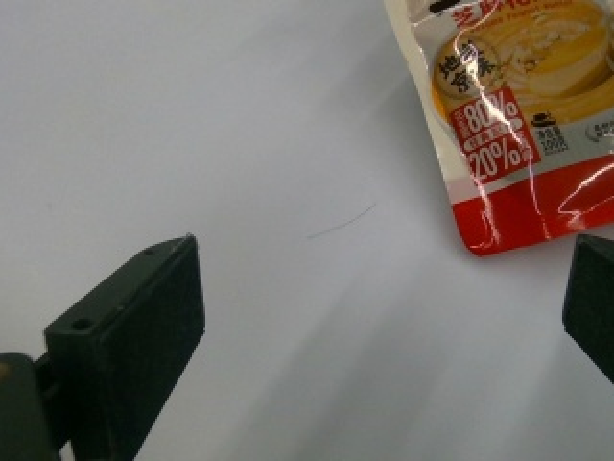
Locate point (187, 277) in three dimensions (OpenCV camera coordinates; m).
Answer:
(-0.024, 0.010, 0.086)

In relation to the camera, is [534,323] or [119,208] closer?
[534,323]

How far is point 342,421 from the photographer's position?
128 millimetres

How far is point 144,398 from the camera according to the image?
7.2 cm

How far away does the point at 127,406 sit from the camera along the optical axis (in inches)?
2.65

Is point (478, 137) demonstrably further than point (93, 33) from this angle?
No

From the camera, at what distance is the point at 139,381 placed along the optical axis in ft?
0.23

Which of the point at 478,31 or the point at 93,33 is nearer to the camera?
the point at 478,31

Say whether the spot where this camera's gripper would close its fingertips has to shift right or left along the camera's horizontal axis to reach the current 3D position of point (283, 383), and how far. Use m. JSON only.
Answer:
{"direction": "left", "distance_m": 0.026}

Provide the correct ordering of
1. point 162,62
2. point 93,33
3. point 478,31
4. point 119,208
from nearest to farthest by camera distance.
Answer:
point 478,31, point 119,208, point 162,62, point 93,33

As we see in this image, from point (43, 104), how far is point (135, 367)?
221 mm

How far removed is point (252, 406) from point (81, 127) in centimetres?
16.9

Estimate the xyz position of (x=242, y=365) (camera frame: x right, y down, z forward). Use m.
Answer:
(-0.021, 0.046, 0.142)

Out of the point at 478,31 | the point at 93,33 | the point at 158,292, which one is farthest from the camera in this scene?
the point at 93,33

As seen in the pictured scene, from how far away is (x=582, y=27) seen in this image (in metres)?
0.14

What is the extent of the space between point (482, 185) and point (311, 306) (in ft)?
0.24

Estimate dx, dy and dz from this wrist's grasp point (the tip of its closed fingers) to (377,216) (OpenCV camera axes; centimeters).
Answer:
(1.0, -1.3, 5.2)

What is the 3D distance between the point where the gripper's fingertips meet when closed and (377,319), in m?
0.04

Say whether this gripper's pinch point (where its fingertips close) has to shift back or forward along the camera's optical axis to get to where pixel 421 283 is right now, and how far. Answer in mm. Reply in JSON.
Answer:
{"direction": "forward", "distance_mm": 35}

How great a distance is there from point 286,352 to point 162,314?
7.3cm

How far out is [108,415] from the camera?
2.50 inches

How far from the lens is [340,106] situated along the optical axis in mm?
200

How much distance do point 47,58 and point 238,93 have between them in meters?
0.13

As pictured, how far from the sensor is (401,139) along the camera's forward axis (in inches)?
7.22

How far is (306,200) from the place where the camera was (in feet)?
0.57

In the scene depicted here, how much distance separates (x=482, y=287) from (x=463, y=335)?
0.02m

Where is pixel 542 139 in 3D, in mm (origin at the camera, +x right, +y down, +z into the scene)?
(82, -32, 138)
